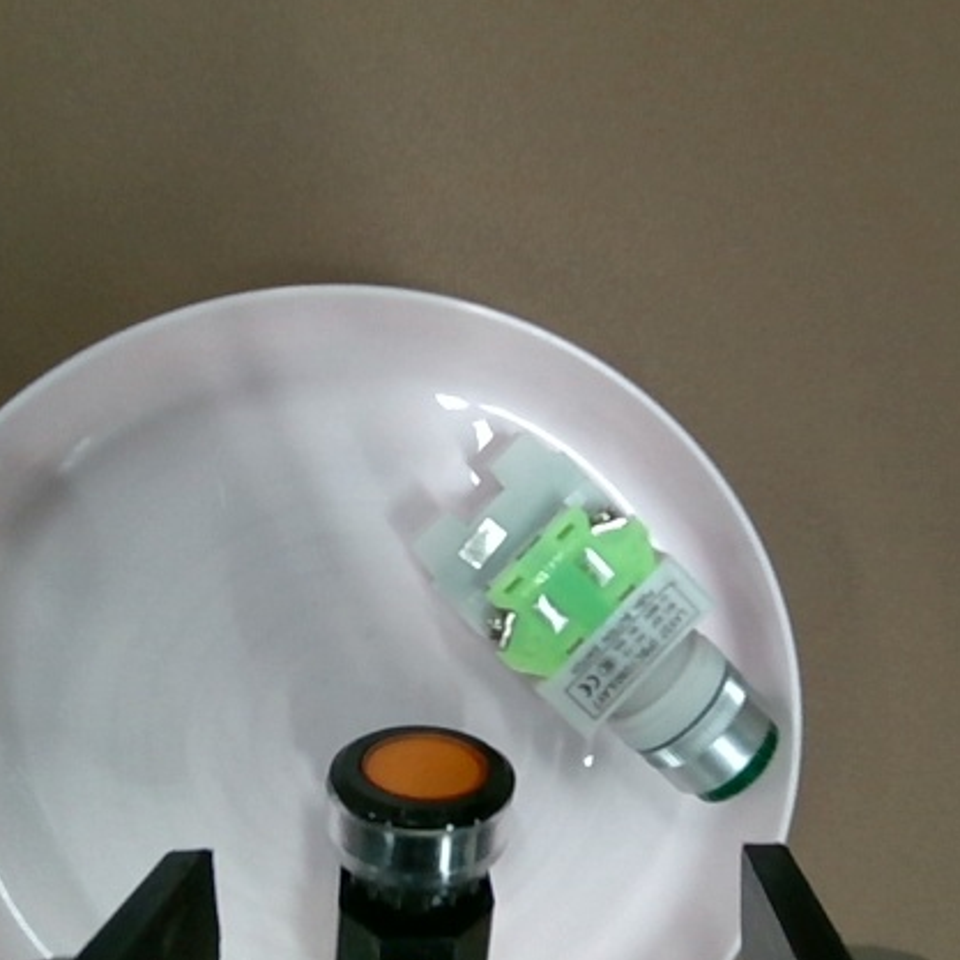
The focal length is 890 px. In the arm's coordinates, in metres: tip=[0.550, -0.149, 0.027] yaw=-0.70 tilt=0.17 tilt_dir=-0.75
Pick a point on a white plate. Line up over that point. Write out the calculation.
White plate: pixel (150, 597)
Where the gripper would land: (478, 862)
Gap right in the image: about -0.061 m
Gap up in the image: about 0.046 m
Image right, in the arm's axes = (cos(yaw), sin(yaw)) = (cos(-0.70), sin(-0.70)) = (0.765, -0.644)
Image up, in the arm's axes = (-sin(yaw), cos(yaw)) = (0.644, 0.765)
Move = gap right * image right + gap up * image up = -0.061 * (0.765, -0.644) + 0.046 * (0.644, 0.765) = (-0.017, 0.074) m
Target = tip + move = (0.550, -0.149) + (-0.017, 0.074) = (0.533, -0.075) m
Length of the move = sqrt((-0.017)^2 + 0.074^2) = 0.076 m
Lined up already (within 0.02 m)? 0.076 >= 0.02, so no
